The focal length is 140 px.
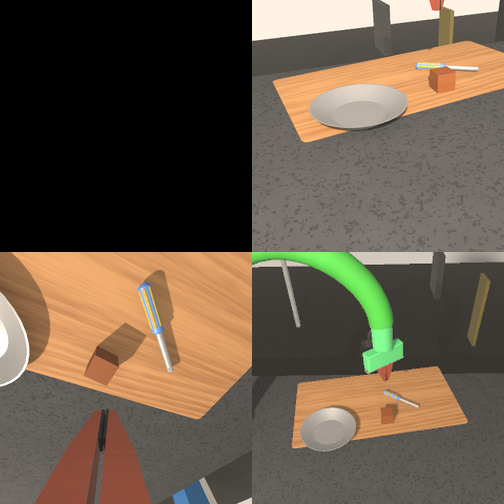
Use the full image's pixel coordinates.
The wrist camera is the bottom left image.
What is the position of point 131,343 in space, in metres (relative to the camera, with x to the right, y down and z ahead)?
(0.008, -0.053, 0.224)

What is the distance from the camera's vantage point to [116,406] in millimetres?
289

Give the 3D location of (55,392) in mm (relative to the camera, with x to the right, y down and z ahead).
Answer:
(-129, 26, 258)

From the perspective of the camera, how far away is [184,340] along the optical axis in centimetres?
22.9

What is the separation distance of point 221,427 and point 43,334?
1.372ft

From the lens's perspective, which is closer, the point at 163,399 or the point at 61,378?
the point at 61,378

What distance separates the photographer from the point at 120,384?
261mm

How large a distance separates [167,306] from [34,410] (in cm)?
29.7

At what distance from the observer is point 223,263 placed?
18.2cm

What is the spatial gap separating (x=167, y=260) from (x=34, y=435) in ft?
1.288

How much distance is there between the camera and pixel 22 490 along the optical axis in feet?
1.438

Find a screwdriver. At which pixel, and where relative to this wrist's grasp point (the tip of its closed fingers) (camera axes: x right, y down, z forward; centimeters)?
(154, 319), offset (5.1, -10.4, 9.1)

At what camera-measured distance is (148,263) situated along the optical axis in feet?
0.571

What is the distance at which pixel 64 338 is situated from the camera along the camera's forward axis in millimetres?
210

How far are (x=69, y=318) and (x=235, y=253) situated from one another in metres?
0.218

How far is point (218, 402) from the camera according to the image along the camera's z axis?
1.012ft

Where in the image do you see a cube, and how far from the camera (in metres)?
[102,366], 0.198 metres
